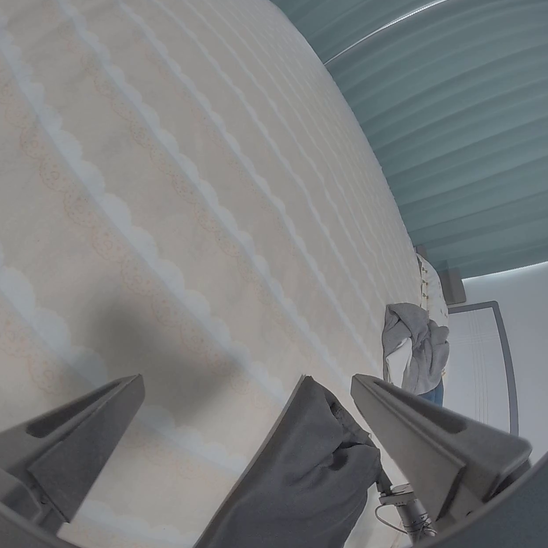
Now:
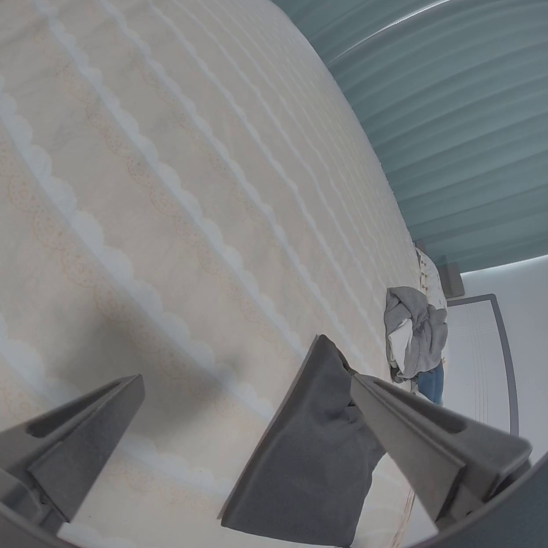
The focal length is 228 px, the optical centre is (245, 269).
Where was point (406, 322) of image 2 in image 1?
[406, 342]
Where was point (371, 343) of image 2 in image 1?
[366, 370]
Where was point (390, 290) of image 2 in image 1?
[390, 307]
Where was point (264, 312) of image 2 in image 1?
[237, 362]
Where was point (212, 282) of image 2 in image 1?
[170, 336]
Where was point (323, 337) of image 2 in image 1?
[309, 379]
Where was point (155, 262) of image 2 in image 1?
[97, 321]
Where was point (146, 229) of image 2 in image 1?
[86, 282]
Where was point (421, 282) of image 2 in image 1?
[423, 290]
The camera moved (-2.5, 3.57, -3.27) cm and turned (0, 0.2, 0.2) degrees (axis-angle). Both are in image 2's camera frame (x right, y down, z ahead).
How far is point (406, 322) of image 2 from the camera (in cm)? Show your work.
Same point in image 1: (406, 342)
Lens distortion: too large to triangulate
Depth by eye ~ 46.0 cm
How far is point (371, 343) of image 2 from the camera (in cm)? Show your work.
Same point in image 1: (366, 370)
Lens distortion: too large to triangulate
Depth by eye ~ 38.3 cm
